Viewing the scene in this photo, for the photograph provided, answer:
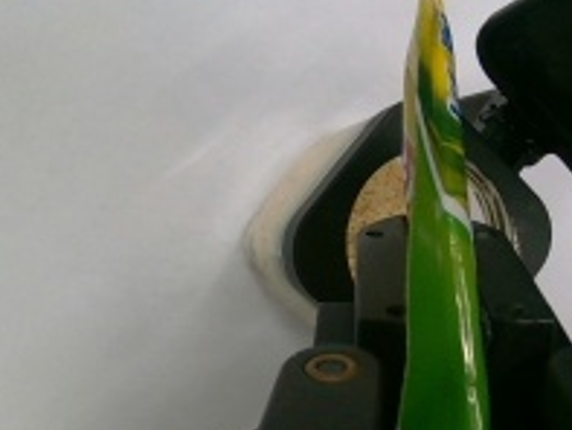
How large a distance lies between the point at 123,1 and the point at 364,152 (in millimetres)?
120

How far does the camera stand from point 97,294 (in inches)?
9.66

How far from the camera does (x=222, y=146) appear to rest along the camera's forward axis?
258mm

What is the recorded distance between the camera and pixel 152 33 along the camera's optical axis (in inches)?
9.93

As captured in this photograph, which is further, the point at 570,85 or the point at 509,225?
the point at 509,225

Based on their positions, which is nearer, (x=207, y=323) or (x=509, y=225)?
(x=509, y=225)

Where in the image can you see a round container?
(373, 210)

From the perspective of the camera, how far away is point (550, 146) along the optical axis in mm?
193

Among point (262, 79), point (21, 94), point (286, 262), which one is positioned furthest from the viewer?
point (262, 79)

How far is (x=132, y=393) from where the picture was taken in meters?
0.25

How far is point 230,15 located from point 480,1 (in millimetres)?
115

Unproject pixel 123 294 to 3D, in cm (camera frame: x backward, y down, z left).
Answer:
(-24.8, 3.1, 6.1)

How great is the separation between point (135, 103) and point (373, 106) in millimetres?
97

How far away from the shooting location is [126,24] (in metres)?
0.25

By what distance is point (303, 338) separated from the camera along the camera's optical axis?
26.4 cm

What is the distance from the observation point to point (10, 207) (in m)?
0.24

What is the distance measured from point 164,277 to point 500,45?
0.494ft

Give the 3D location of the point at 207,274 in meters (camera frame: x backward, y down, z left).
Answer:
(-0.255, 0.024, 0.030)
